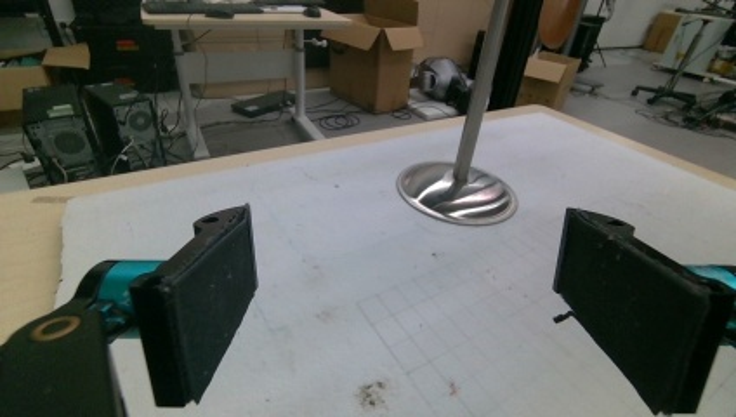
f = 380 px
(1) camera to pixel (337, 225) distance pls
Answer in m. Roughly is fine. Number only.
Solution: 0.40
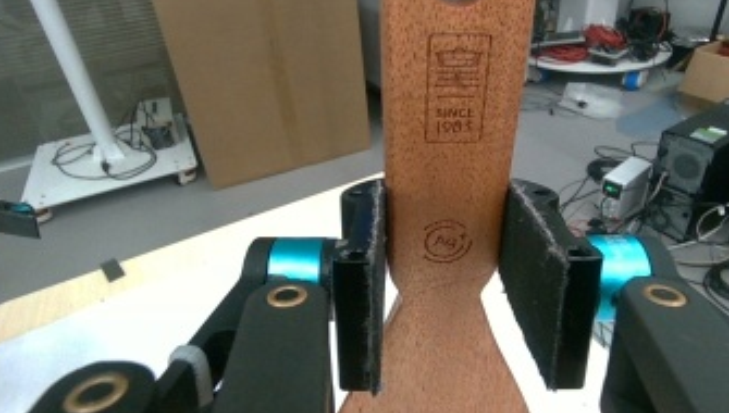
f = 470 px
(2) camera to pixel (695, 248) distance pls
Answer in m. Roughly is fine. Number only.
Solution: 1.43
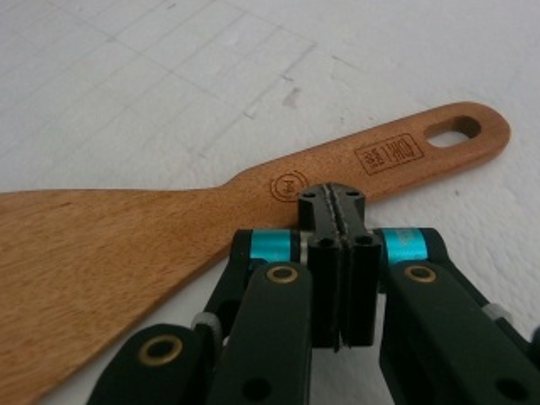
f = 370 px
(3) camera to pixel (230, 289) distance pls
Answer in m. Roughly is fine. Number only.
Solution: 0.07
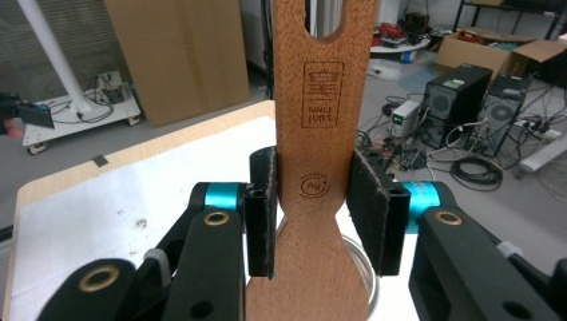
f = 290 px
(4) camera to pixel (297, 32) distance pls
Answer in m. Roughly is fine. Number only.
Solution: 0.08
